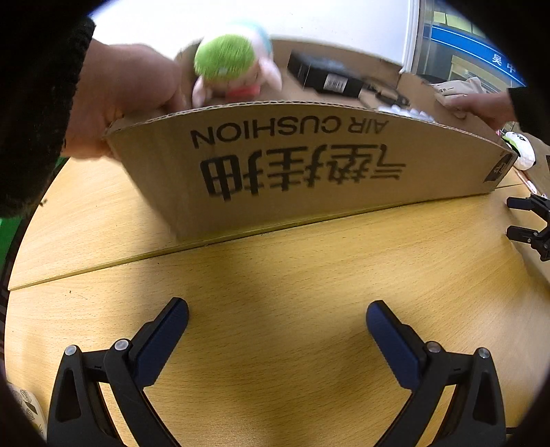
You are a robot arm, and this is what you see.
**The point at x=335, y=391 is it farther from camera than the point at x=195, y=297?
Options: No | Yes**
No

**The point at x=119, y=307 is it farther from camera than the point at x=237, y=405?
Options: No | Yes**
Yes

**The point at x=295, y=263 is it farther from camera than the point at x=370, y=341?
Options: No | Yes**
Yes

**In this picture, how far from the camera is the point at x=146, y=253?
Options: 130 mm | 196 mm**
130 mm

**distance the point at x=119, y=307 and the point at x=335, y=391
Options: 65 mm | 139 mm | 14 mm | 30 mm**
139 mm

